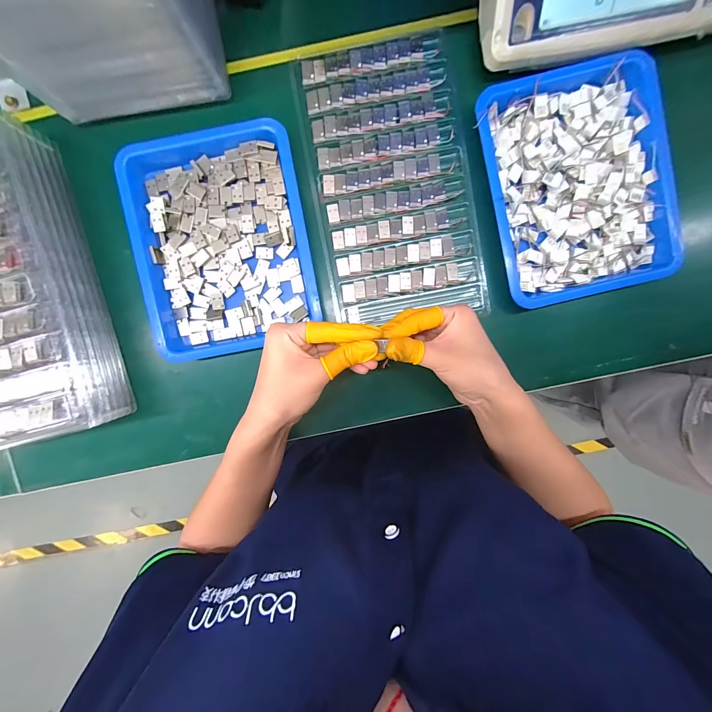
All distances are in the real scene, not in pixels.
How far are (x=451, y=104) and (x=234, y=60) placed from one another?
224mm

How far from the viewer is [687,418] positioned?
16.14 inches

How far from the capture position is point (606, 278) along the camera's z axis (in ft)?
1.058

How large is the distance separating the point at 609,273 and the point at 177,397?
48.9 cm

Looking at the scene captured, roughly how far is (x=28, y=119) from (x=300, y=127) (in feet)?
0.866

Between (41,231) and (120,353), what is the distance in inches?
5.10

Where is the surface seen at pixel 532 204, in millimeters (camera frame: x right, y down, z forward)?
(183, -157, 319)

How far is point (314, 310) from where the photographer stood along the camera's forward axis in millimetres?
316

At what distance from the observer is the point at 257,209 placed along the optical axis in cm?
32.3

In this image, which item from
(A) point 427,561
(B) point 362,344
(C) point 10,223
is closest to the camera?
(A) point 427,561

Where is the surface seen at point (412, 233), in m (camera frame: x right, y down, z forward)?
(0.060, -0.129, 0.325)

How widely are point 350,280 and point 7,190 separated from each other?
311 mm

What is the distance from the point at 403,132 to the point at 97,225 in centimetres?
34.4

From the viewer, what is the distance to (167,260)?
1.068 ft

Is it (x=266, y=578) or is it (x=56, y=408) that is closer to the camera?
(x=266, y=578)

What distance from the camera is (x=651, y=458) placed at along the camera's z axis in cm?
48.3

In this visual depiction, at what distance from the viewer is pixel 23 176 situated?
281 mm

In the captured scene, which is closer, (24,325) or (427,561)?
(427,561)

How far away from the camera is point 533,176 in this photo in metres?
0.313

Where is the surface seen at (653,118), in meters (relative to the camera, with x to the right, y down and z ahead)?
(0.289, -0.230, 0.299)

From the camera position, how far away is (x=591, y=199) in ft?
1.021

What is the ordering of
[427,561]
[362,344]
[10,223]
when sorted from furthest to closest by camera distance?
[10,223] → [362,344] → [427,561]

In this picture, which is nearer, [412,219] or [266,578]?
[266,578]
